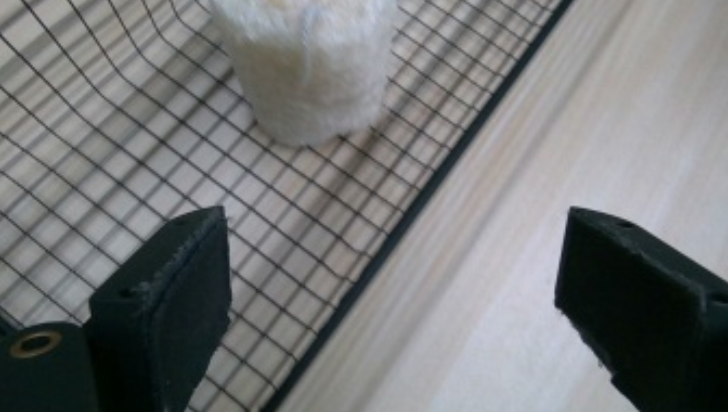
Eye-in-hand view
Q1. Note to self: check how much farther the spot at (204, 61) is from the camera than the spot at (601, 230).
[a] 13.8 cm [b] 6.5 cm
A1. a

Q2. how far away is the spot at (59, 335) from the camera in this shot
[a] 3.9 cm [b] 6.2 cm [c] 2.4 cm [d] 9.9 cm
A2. b

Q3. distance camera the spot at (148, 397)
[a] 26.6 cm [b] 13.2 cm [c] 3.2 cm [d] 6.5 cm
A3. d

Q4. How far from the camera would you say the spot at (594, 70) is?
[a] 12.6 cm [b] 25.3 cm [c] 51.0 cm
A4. b

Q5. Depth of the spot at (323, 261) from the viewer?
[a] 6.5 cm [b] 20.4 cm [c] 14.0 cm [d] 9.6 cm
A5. b

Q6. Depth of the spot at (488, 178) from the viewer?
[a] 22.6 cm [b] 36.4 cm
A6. a

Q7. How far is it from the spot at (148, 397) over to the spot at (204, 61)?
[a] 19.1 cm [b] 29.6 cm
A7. a

